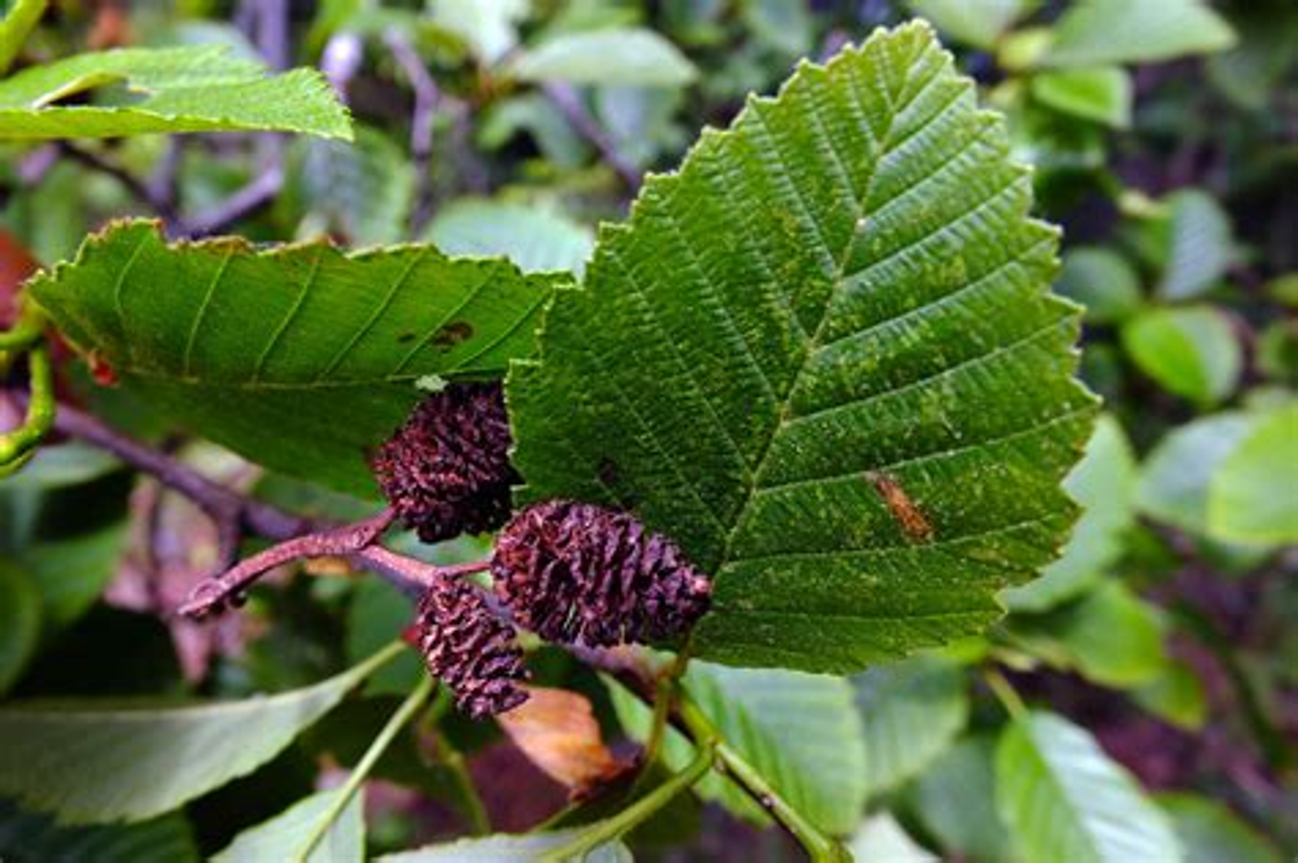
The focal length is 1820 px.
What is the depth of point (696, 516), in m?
0.168
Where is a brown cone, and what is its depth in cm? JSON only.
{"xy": [595, 576], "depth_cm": 16.0}
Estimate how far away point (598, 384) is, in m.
0.162
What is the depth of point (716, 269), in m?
0.158
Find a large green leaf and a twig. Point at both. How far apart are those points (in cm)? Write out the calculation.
Large green leaf: pixel (828, 365), depth ≈ 16.1 cm
Twig: pixel (280, 557), depth ≈ 17.2 cm
Offset in the image plane ≈ 5.4 cm
Depth offset = 17.2 − 16.1 = 1.1 cm
Total distance = √(offset in the image plane² + depth offset²) = √(5.4² + 1.1²) = 5.5 cm
